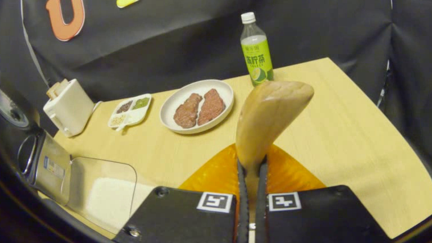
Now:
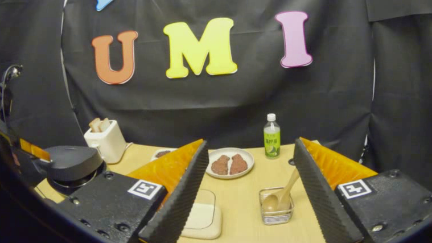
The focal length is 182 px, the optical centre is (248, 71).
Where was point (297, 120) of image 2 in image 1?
[295, 32]
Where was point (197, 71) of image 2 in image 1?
out of view
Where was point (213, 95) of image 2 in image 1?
[176, 14]
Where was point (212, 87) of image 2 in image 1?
[173, 4]
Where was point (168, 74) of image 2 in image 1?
[119, 4]
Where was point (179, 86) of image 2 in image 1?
[134, 14]
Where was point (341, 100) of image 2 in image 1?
[351, 6]
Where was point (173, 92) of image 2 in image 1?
[129, 24]
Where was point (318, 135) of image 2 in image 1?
[327, 52]
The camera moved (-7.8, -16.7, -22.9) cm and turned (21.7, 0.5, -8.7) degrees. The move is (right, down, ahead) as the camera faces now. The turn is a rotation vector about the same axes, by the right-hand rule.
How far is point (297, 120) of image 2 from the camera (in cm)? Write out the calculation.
Match in image 1: (295, 32)
Lens distortion: too large to triangulate
Depth: about 89.7 cm
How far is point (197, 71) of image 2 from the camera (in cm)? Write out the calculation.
Match in image 1: out of view, so can't triangulate
Depth: about 87.1 cm
